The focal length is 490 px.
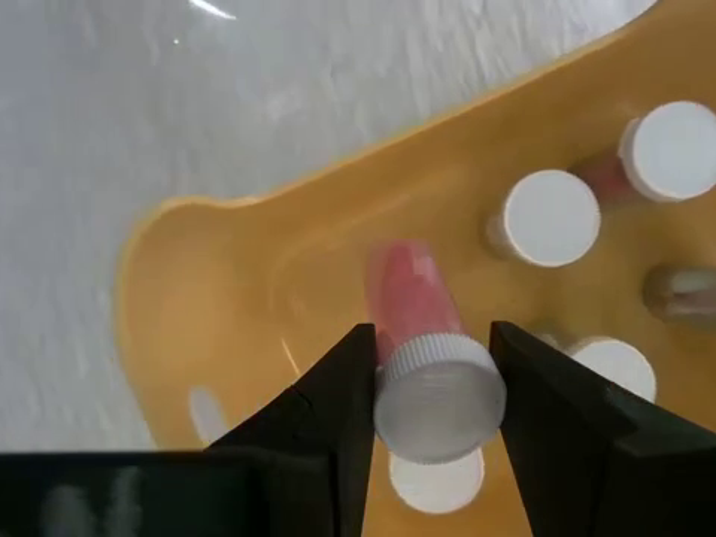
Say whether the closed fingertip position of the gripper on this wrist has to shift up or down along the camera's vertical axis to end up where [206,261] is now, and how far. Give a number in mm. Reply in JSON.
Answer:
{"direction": "up", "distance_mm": 20}

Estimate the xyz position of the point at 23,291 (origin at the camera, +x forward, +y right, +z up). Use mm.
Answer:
(205, -134, -9)

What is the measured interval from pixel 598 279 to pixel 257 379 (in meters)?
0.13

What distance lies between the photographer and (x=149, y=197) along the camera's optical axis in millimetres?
198

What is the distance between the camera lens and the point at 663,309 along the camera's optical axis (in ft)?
0.56

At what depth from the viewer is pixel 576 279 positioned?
17.9cm

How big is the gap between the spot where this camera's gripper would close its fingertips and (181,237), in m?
0.07

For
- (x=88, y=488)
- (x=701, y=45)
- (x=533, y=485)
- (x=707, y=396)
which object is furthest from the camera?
(x=707, y=396)

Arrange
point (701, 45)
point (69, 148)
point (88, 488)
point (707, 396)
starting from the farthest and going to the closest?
point (69, 148)
point (707, 396)
point (701, 45)
point (88, 488)

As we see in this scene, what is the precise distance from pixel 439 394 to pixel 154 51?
0.18 m

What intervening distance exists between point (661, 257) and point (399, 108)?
11.4 centimetres

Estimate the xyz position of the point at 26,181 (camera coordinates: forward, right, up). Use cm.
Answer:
(20.3, -13.1, 3.5)

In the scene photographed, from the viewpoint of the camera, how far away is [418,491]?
0.414ft

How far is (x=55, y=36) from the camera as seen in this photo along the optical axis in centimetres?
20.0

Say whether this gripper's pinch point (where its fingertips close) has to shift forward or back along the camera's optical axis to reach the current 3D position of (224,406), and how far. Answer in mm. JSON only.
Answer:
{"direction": "forward", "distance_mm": 45}

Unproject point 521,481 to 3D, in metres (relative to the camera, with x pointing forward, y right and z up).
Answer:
(0.087, 0.030, -0.039)

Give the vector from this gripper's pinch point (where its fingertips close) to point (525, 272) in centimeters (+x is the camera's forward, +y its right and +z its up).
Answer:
(7.4, 4.5, 1.7)

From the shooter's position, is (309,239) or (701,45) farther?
(309,239)

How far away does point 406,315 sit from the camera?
0.334 feet

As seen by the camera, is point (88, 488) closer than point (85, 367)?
Yes

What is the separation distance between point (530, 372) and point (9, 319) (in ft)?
0.69

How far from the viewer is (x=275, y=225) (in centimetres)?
16.4

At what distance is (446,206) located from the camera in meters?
0.18

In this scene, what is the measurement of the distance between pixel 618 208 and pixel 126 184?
0.19 metres

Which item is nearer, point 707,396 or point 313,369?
point 313,369

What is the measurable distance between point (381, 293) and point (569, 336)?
9.9 centimetres

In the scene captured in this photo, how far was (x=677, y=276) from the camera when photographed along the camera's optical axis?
16.2 cm
